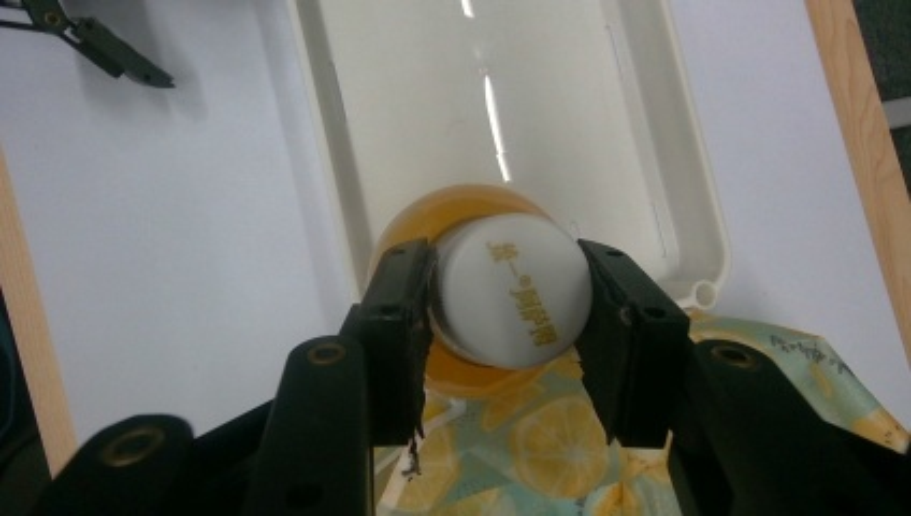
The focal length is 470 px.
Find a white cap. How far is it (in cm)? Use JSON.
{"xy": [510, 306], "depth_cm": 9.0}
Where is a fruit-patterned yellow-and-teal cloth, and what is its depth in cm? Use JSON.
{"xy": [516, 456], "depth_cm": 18.8}
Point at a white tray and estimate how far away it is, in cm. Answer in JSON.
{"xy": [426, 69], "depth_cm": 26.7}
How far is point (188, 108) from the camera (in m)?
0.242
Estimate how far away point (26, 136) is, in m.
0.227
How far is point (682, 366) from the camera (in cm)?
7.5
